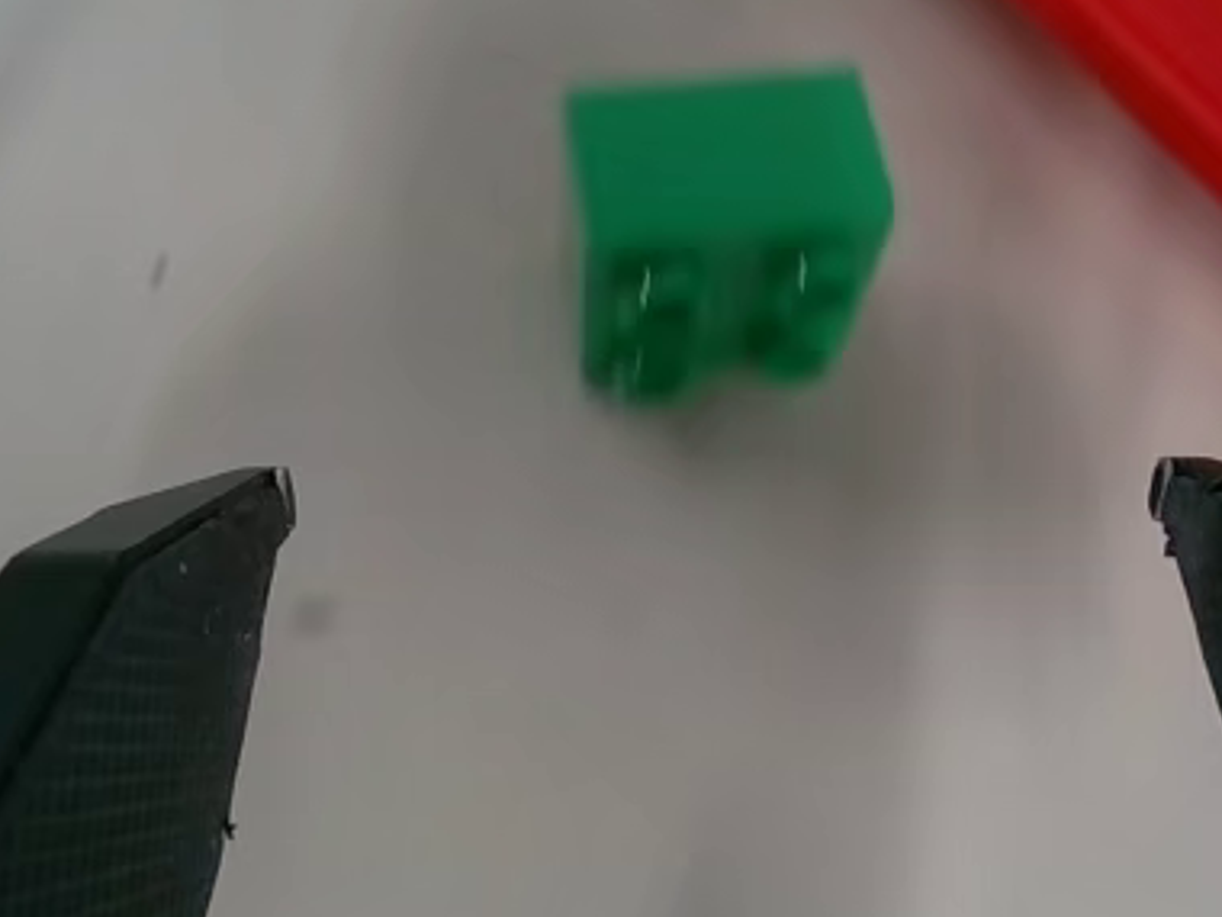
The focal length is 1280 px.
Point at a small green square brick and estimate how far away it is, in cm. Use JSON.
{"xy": [734, 194], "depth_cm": 11.7}
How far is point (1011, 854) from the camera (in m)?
0.122
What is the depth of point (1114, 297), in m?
0.151
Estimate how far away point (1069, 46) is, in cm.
14.6
